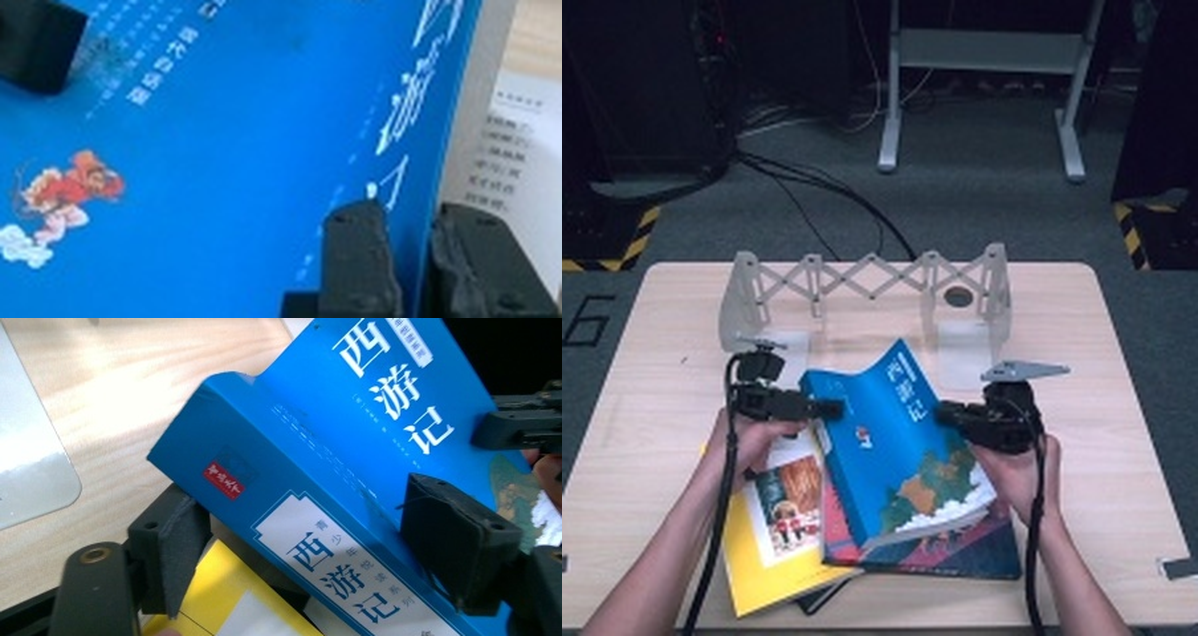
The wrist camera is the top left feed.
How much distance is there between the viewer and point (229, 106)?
0.627ft

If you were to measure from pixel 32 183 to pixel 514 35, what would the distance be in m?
0.193

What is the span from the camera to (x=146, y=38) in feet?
0.704

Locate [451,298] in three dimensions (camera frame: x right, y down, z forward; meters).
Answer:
(0.022, 0.018, 0.083)

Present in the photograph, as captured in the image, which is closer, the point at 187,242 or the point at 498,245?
the point at 498,245

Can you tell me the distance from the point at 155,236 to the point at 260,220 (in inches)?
1.01

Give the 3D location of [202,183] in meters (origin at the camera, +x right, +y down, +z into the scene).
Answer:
(-0.020, 0.007, 0.175)

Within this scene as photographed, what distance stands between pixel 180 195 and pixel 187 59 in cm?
5.1

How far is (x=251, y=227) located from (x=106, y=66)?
7.2cm

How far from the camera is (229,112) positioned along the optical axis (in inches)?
7.48

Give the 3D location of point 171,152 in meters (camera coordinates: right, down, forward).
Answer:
(-0.028, -0.001, 0.180)

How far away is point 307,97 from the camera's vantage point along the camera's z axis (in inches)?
7.39

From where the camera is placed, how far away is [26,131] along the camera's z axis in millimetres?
179

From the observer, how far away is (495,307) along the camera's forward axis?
71 mm

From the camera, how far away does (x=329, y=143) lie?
17.6cm

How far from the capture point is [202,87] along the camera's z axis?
0.195 meters

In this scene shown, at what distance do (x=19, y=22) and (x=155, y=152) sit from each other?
46 mm

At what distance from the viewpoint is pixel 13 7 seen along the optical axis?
178 mm

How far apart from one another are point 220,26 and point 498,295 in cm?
16.1
